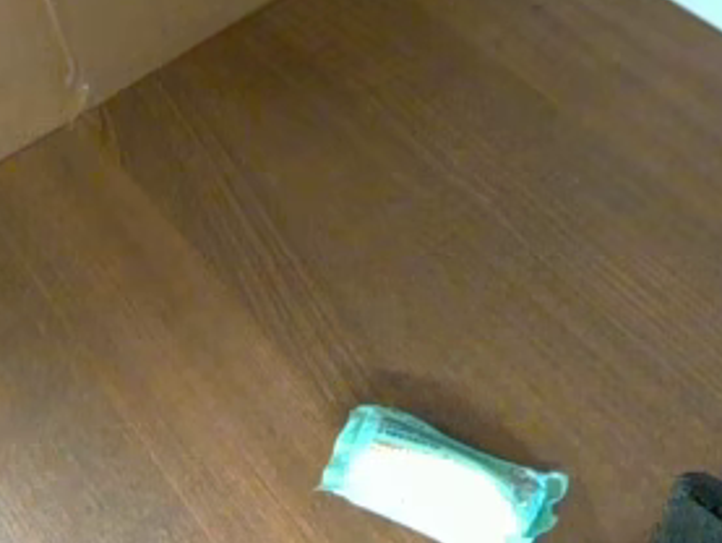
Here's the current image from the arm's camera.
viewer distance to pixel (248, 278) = 56 centimeters
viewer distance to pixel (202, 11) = 65 centimeters
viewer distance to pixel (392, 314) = 55 centimeters
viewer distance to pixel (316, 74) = 65 centimeters
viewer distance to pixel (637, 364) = 53 centimeters
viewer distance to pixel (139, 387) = 52 centimeters
